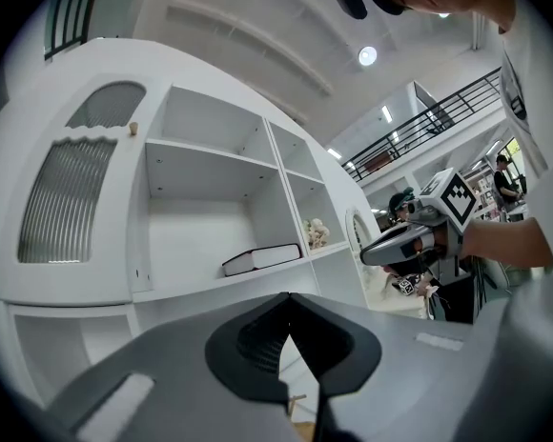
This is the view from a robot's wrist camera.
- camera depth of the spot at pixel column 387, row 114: 3.526 m.
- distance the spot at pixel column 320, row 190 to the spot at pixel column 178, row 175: 0.576 m.
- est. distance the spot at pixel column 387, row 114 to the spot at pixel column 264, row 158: 6.023 m.
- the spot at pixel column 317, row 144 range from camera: 1.578 m.
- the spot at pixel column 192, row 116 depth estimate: 0.462 m.
